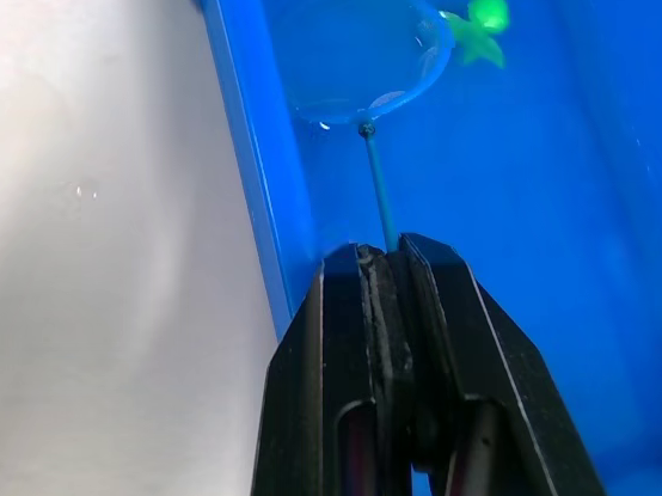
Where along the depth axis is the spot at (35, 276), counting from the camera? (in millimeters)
Maybe 163 millimeters.
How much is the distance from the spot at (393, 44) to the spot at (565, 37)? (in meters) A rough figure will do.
approx 0.10 meters
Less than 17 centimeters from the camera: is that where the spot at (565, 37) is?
no
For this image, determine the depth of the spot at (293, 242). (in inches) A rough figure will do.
The depth is 4 inches.
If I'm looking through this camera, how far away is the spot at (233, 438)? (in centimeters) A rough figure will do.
Approximately 16 centimeters.
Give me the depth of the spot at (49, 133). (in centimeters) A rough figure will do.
Roughly 17 centimeters.
